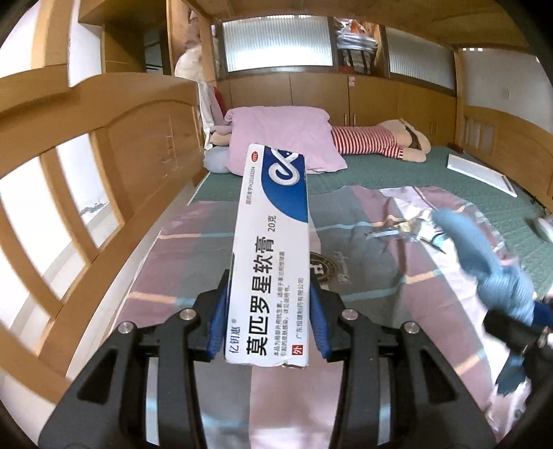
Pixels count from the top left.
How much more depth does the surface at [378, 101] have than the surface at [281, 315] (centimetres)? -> 104.5
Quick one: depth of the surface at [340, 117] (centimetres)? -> 123.2
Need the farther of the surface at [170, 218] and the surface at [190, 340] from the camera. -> surface at [170, 218]
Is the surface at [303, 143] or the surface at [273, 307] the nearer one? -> surface at [273, 307]
